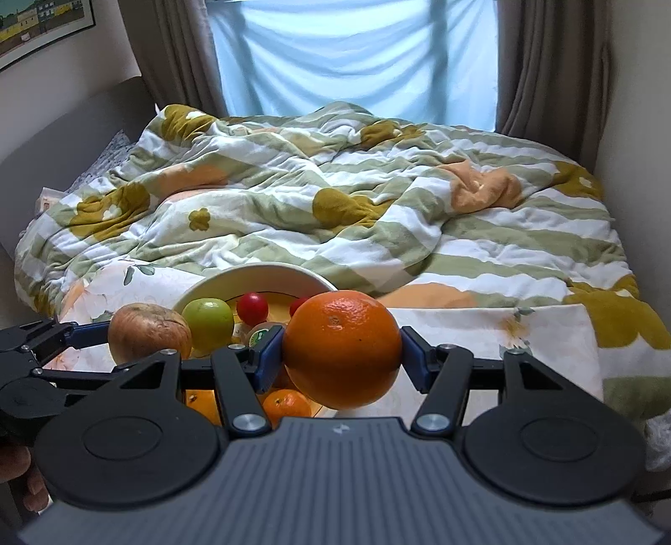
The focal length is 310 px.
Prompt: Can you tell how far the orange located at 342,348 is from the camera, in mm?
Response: about 110 millimeters

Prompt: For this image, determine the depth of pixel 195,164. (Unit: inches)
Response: about 33 inches

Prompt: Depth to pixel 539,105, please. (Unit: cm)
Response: about 90 centimeters

